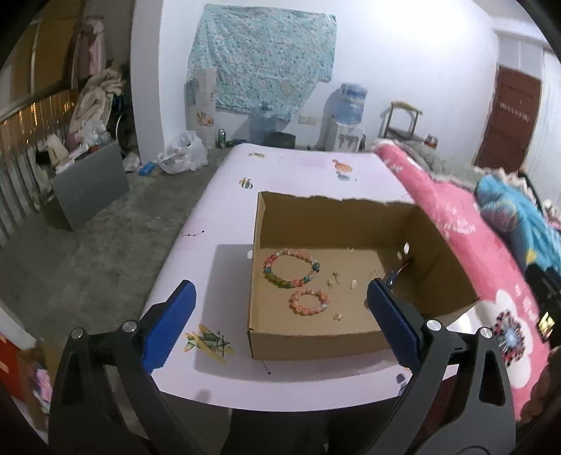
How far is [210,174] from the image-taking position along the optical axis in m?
1.553

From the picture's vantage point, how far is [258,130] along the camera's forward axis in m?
1.855

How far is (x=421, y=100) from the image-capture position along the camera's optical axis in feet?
5.602

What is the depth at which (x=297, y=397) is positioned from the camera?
0.198 metres

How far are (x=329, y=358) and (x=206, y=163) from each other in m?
1.722

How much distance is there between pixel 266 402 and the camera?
0.191m

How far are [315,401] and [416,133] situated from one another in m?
2.639

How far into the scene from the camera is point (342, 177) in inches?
25.05

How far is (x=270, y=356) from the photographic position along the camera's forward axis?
0.705 ft

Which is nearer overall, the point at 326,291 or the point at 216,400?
the point at 216,400

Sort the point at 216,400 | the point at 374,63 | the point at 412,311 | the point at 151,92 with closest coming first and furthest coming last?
the point at 412,311
the point at 216,400
the point at 151,92
the point at 374,63

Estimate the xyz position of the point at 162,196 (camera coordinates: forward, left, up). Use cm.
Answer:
(128.3, 80.1, 17.5)

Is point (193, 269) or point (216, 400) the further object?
point (193, 269)

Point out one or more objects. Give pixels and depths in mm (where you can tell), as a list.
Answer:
- pale table [298, 168]: 650 mm
- smaller pink bead bracelet [309, 301]
- large multicoloured bead bracelet [291, 268]
- open cardboard box [336, 224]: 364 mm
- grey board [91, 182]

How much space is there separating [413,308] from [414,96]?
8.295ft

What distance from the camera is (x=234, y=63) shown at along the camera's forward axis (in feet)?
5.046

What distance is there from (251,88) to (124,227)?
62.81 inches

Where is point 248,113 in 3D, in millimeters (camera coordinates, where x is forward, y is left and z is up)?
(1864, 320, 1043)
